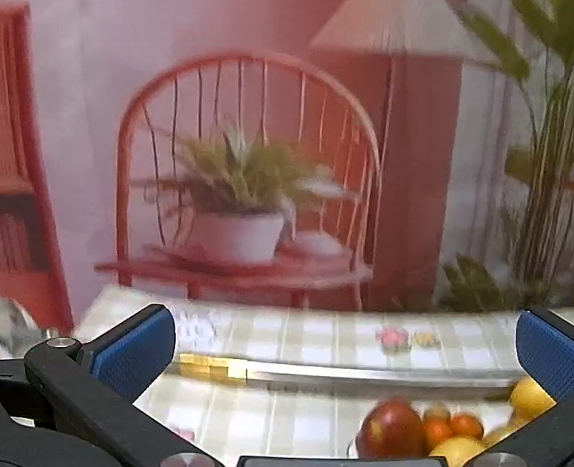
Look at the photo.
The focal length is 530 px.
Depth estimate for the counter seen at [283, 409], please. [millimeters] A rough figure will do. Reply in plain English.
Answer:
I'd estimate 539 mm.
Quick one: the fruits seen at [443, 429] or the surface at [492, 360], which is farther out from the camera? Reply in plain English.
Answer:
I think the surface at [492, 360].
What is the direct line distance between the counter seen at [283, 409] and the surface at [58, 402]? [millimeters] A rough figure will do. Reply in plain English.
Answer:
About 485 mm, straight-line.
